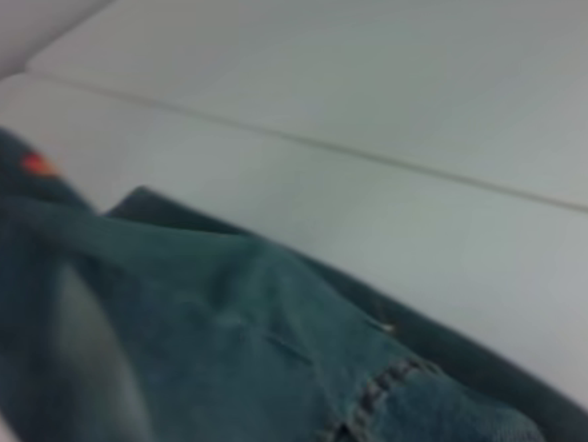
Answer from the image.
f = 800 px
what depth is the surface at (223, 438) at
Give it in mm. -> 413 mm
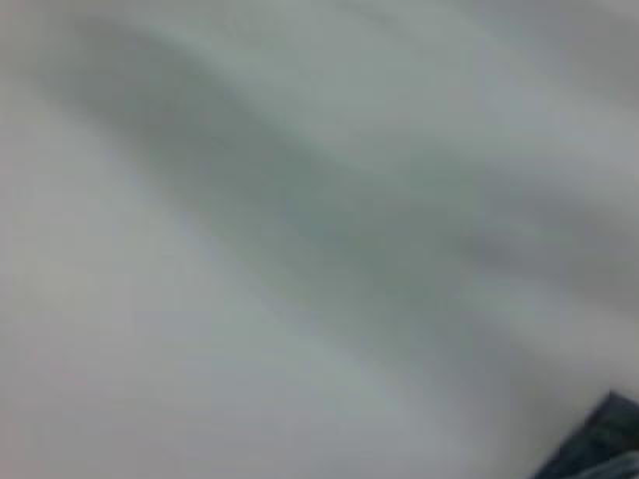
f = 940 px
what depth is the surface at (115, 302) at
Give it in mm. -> 330 mm
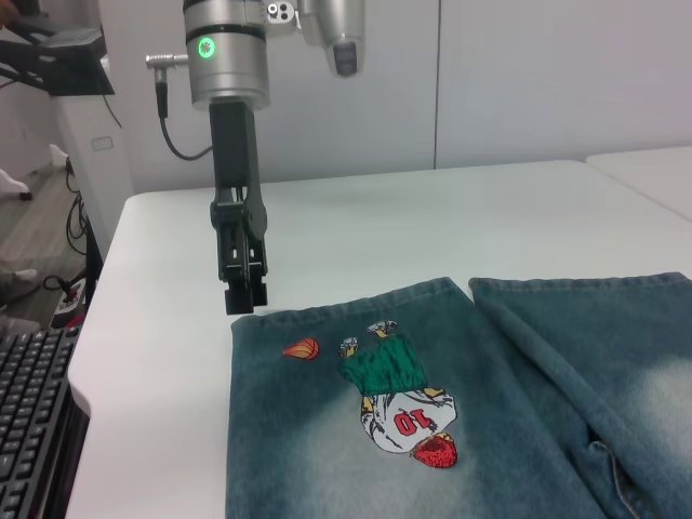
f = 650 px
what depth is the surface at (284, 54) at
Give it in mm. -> 760 mm
